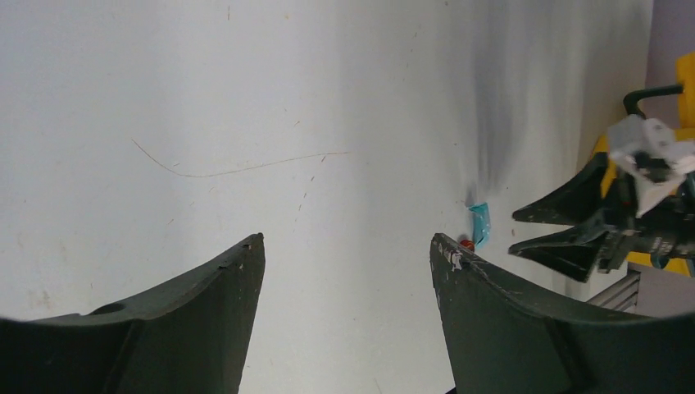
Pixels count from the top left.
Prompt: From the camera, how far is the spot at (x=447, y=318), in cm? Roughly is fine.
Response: 12 cm from the camera.

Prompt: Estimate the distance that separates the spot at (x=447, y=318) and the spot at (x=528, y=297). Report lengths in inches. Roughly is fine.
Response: approx 2 in

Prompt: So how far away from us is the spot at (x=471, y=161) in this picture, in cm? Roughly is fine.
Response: Its depth is about 41 cm.

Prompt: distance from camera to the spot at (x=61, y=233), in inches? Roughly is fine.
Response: Approximately 8 in.

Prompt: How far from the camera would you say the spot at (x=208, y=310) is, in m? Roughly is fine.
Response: It's about 0.09 m away.

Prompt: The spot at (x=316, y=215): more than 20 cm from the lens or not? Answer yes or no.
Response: Yes.

